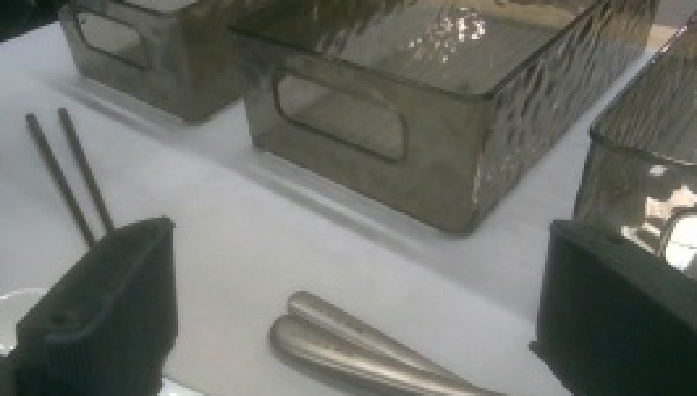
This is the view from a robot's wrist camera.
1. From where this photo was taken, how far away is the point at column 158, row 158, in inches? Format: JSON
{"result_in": 13.6}
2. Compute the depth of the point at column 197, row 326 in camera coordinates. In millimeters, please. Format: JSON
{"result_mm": 243}
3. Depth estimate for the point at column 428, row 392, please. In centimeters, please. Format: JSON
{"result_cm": 21.1}
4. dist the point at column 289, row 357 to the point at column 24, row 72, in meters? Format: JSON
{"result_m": 0.370}
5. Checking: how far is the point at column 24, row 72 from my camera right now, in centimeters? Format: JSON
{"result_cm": 45.1}
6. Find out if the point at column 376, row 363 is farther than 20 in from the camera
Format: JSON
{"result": false}
